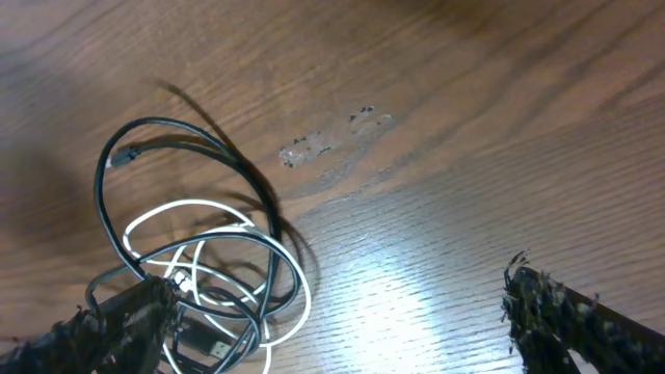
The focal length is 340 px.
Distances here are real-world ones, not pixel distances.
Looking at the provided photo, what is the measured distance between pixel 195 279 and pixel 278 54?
188 millimetres

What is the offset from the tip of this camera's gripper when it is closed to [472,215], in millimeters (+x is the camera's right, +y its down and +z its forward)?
(90, -16, 117)

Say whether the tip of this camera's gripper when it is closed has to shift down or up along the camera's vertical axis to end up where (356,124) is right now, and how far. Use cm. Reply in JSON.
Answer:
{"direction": "up", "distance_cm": 7.5}

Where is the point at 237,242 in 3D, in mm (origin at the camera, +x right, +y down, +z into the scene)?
(-71, 44, 261)

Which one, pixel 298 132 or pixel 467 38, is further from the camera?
pixel 298 132

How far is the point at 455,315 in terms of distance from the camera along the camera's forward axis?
0.227 m

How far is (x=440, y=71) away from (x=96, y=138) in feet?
0.895

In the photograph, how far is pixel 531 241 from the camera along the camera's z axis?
205mm

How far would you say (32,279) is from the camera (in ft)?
1.087

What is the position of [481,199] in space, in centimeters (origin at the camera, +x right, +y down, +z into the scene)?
(9.4, 0.9, 20.9)

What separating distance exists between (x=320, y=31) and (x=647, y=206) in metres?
0.215

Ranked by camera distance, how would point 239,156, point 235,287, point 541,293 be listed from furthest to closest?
point 235,287, point 239,156, point 541,293

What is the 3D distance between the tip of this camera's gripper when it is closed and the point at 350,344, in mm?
179

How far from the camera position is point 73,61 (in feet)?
0.883

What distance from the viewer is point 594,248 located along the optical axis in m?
0.197

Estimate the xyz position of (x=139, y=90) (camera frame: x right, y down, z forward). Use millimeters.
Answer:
(-146, -73, 258)

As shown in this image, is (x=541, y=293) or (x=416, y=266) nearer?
(x=541, y=293)

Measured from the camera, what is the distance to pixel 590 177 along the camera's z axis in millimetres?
191

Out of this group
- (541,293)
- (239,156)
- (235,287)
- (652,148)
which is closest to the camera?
(541,293)

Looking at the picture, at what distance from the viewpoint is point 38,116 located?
28.9 cm

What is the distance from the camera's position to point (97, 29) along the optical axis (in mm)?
258

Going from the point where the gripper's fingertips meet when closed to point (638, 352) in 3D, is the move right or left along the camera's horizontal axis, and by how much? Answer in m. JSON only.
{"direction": "right", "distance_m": 0.051}

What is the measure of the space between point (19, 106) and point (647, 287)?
19.06 inches

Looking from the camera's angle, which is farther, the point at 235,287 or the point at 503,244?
the point at 235,287

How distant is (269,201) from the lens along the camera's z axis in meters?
0.246

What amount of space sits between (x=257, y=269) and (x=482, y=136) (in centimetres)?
18.5

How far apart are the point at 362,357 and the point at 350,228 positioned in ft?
0.333
